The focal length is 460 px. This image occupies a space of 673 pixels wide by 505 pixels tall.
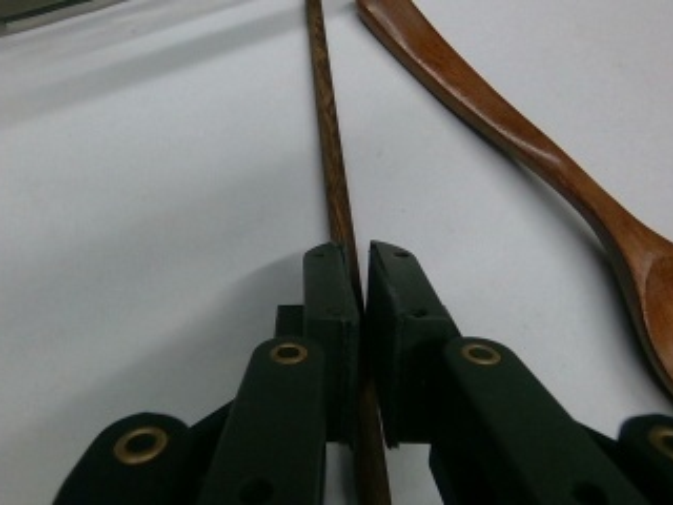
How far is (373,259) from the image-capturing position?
0.311 feet

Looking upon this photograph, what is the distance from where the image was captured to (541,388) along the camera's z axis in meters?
0.062

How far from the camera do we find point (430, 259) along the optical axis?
12.3 cm

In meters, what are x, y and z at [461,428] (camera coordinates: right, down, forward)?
(0.017, 0.024, 0.063)

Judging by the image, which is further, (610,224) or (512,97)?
(512,97)

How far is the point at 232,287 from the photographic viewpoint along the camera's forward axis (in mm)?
111

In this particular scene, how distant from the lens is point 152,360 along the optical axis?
102 mm

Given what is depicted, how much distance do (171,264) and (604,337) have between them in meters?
0.114

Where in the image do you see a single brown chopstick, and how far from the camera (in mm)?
[329, 137], 131 mm

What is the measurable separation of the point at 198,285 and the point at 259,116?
5.3 centimetres

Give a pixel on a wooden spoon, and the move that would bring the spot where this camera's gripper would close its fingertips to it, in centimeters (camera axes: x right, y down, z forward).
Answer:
[608,234], offset (7.0, -1.2, 1.4)

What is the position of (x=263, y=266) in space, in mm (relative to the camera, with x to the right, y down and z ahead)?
(-18, 3, 115)

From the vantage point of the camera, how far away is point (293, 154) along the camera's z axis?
0.421ft

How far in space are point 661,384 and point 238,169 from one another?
0.404 ft

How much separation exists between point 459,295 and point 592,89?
3.63 inches

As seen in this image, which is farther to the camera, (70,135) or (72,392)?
(70,135)

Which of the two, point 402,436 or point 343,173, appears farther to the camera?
point 343,173

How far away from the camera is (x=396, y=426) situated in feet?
0.260

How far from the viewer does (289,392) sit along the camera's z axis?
0.197 ft
